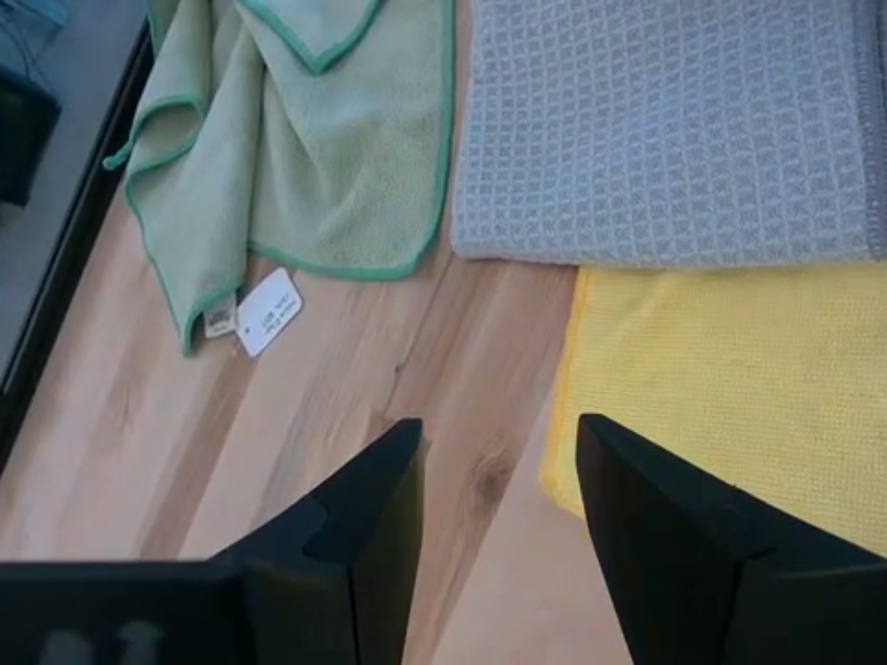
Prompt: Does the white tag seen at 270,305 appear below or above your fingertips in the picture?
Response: above

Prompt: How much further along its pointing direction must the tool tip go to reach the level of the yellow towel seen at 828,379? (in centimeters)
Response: about 9.6 centimeters

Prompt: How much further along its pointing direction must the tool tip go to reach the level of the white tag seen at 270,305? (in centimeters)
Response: about 24.8 centimeters

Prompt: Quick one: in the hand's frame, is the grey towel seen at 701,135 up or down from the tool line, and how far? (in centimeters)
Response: 5.1 centimeters up

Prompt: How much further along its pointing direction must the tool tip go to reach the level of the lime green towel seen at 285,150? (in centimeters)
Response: about 28.1 centimeters

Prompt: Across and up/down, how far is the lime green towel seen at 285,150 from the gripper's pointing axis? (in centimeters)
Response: 10.6 centimeters to the left, 4.0 centimeters up

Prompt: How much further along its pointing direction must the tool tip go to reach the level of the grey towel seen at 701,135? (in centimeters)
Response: about 14.2 centimeters

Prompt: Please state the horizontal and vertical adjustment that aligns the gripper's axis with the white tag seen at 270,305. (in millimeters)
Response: 114 millimeters to the left, 48 millimeters down

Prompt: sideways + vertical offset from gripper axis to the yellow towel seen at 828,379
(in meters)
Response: 0.126 meters to the right, 0.029 meters down

